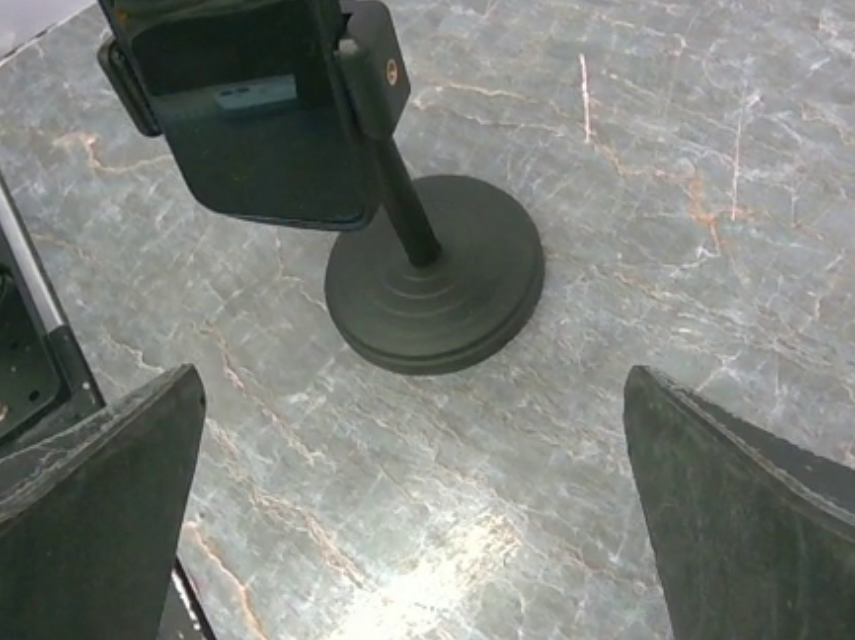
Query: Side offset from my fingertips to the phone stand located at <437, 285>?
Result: right: 10 millimeters
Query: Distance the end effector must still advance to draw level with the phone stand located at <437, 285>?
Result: 158 millimeters
